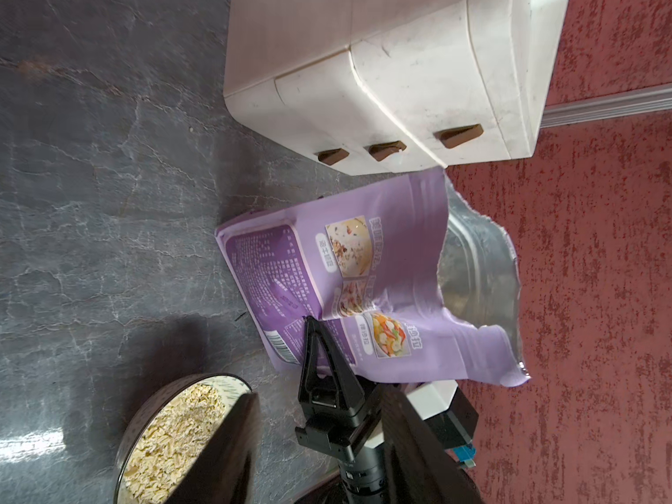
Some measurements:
Operator: Is the target, the round breakfast bowl at column 229, row 384, left or right of where the fingers are?
Robot: left
Operator: Tell me how much farther the gripper must advance to line up with the round breakfast bowl at column 229, row 384. Roughly is fine. Write numbers in words.
Robot: twelve centimetres
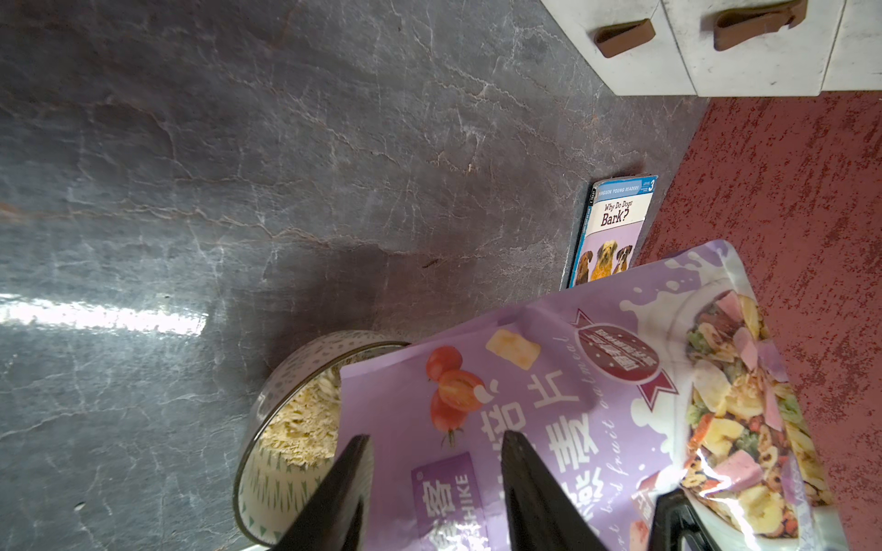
Operator: Is the target, the round breakfast bowl at column 274, row 486, left or right of where the fingers are?
Robot: left
Operator: Tell me how much farther the gripper must advance to line up with the round breakfast bowl at column 274, row 486. Roughly is fine. Write numbers in words.
Robot: four centimetres
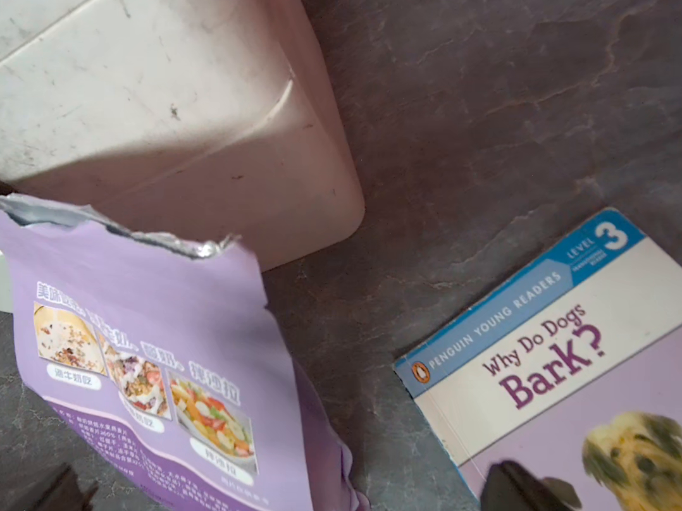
Operator: Is the target, the dog book at column 600, row 376, left or right of where the fingers are?
Robot: right
Operator: Tell me how much farther the gripper must advance to line up with the dog book at column 600, row 376. Roughly is fine. Write numbers in words.
Robot: eleven centimetres
